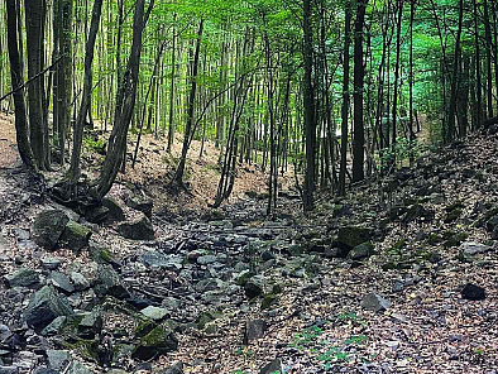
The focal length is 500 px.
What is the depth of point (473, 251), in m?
6.129
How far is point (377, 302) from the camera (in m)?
5.457
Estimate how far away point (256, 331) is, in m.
5.656
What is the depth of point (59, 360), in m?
5.070
